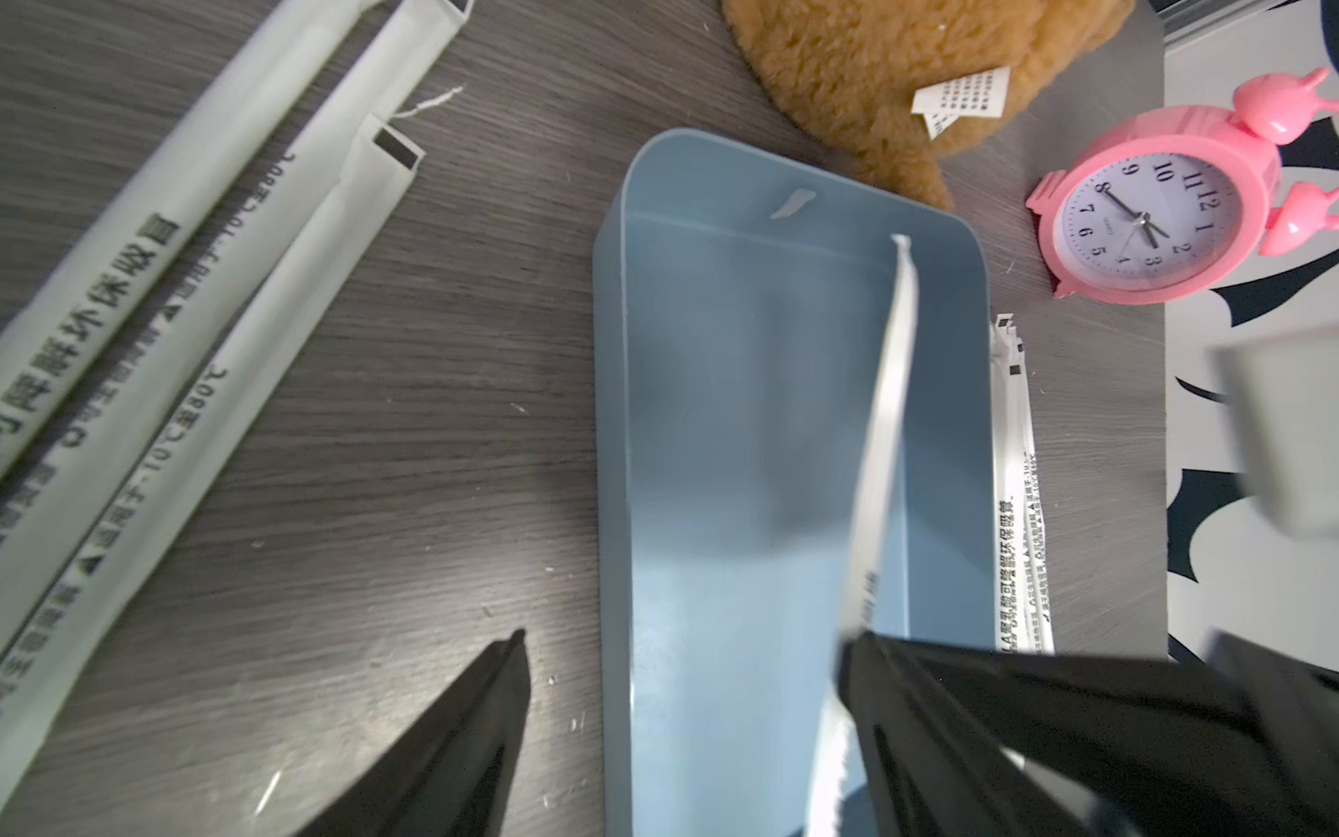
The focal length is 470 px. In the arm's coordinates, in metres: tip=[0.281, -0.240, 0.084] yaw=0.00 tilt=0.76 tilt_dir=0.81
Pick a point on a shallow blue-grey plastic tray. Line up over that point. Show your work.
Shallow blue-grey plastic tray: pixel (741, 303)
Where the gripper would land: (566, 580)
Gap right in the picture ~ 0.066 m
Gap up in the picture ~ 0.093 m
Picture right, in the arm's axes = (cos(yaw), sin(yaw)) = (cos(0.00), sin(0.00)) = (1.000, 0.000)
Picture up, in the arm's axes = (-sin(yaw), cos(yaw)) = (0.000, 1.000)
Move = gap right * picture right + gap up * picture up = 0.066 * (1.000, 0.000) + 0.093 * (0.000, 1.000) = (0.066, 0.093) m
Target = tip + move = (0.281, -0.240) + (0.066, 0.093) = (0.347, -0.147) m
Distance to move = sqrt(0.066**2 + 0.093**2) = 0.114 m
Lined up to begin with (within 0.02 m)? 0.114 >= 0.02, so no
